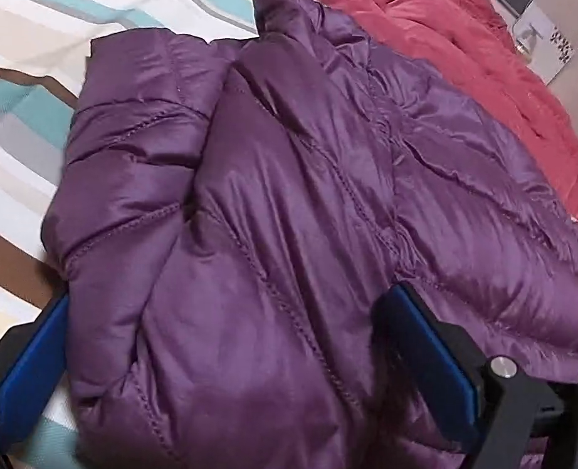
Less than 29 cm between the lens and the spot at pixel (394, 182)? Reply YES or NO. YES
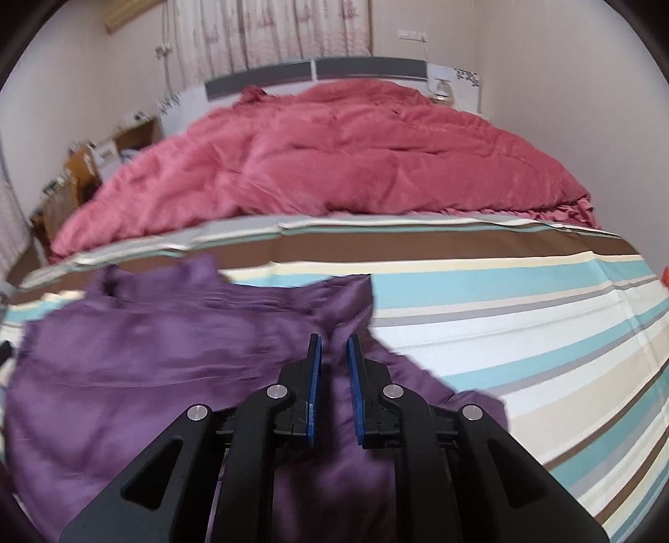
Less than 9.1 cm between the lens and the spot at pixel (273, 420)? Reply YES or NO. YES
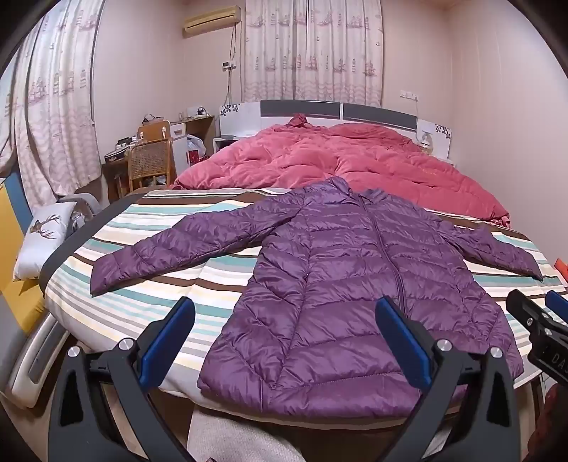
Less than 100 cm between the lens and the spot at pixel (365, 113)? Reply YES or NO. NO
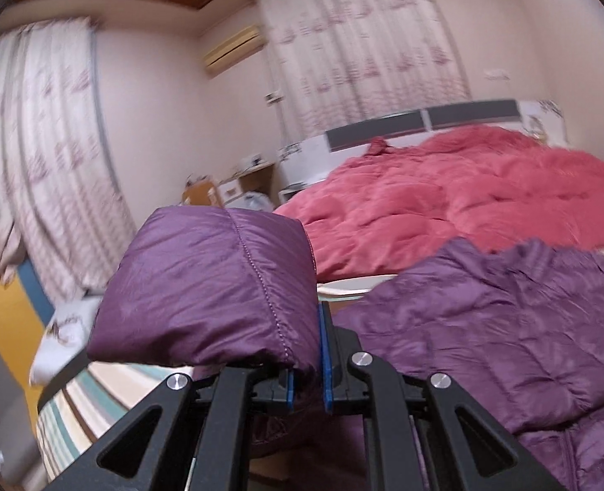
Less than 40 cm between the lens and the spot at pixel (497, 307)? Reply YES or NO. YES
